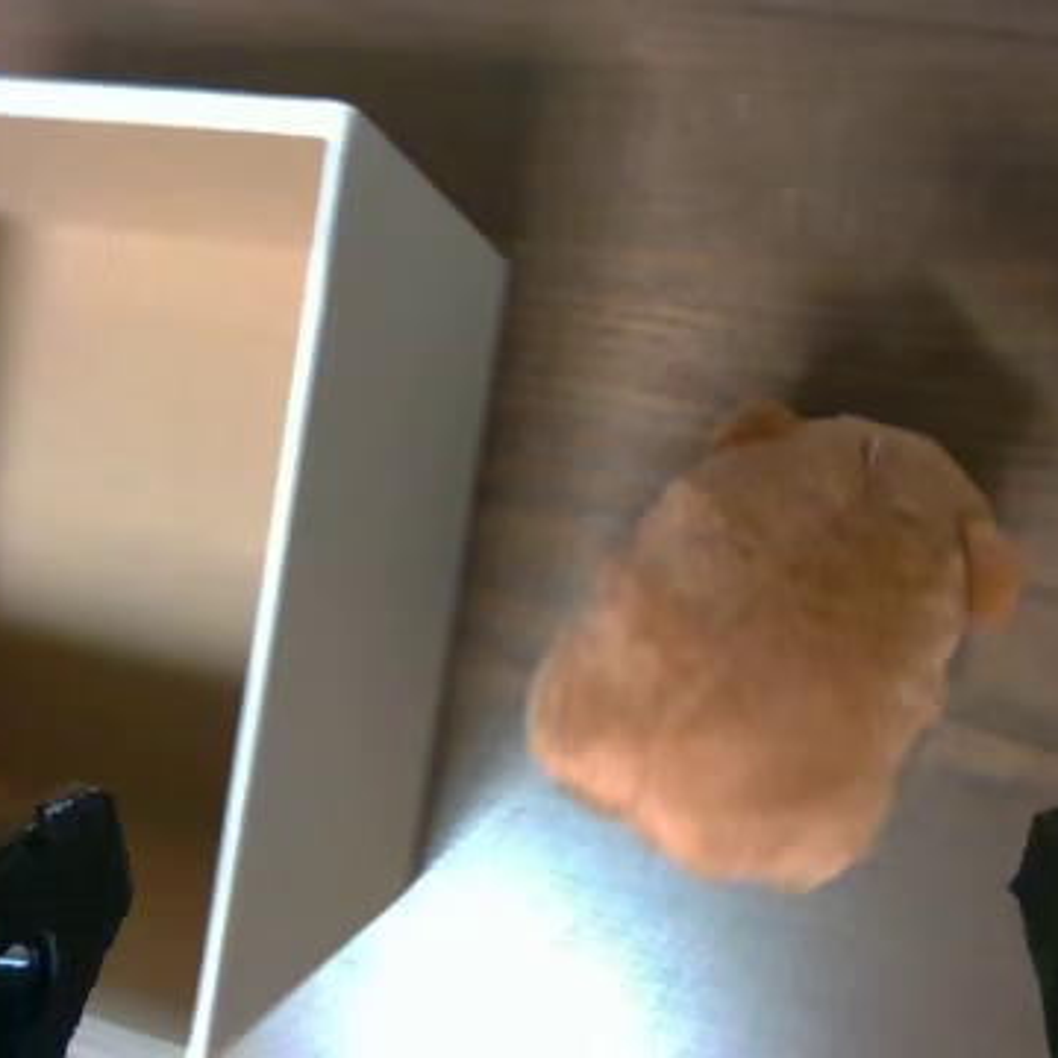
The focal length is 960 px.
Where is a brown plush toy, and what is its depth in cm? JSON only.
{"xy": [765, 677], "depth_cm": 17.1}
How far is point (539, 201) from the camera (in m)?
0.27
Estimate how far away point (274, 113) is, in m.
0.18
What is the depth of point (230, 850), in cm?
17.5
